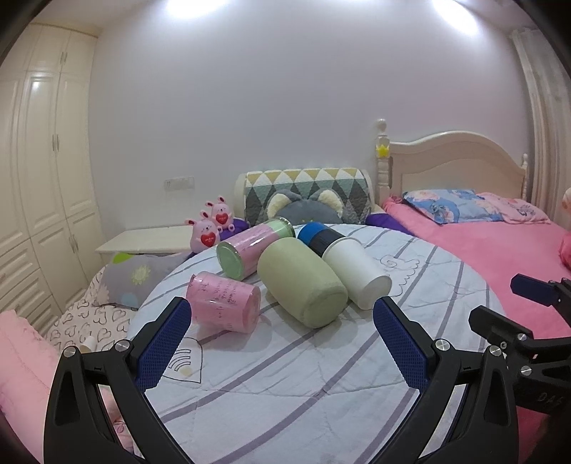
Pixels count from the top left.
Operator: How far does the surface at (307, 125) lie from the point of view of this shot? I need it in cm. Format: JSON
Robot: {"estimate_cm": 115.6}
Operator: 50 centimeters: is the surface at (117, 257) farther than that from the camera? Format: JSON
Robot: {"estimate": true}
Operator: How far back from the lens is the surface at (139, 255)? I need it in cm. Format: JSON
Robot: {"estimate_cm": 105.6}
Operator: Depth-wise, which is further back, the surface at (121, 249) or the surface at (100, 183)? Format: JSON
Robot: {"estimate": "surface at (100, 183)"}
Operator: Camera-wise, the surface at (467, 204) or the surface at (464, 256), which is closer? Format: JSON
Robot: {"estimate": "surface at (464, 256)"}
